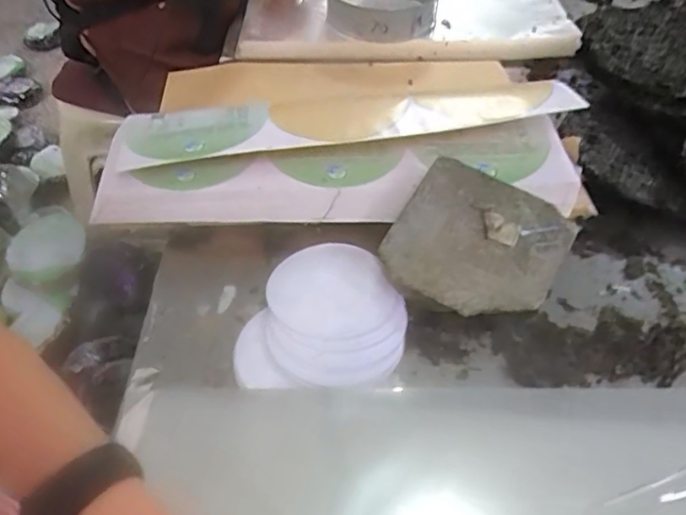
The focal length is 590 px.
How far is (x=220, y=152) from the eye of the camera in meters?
0.590

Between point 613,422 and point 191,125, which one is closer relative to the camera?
point 613,422

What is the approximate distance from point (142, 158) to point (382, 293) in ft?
0.918

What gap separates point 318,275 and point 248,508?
0.218 metres

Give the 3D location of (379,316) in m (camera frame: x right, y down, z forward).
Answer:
(0.033, 0.054, 0.542)

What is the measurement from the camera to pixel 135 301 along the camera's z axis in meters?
1.219

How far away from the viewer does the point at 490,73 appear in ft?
2.815

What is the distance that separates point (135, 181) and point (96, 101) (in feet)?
1.744

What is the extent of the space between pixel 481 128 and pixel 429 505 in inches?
15.29

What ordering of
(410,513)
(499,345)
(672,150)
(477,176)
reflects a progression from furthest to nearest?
(672,150), (477,176), (499,345), (410,513)

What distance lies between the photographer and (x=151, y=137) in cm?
62.1

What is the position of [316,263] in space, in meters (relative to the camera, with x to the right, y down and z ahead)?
(-0.026, 0.006, 0.585)

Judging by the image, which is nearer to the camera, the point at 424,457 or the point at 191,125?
the point at 424,457

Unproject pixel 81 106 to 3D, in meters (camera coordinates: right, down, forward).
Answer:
(-0.480, -0.276, 1.055)

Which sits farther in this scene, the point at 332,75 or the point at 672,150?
the point at 332,75

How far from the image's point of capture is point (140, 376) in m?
0.489

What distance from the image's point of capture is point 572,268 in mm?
595

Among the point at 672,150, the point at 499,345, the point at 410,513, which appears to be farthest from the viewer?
the point at 672,150

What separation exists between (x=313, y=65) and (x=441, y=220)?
42.1 cm

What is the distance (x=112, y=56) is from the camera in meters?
0.877

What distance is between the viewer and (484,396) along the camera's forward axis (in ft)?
1.612

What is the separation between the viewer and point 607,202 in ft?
2.057

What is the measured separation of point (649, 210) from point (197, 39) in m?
0.650
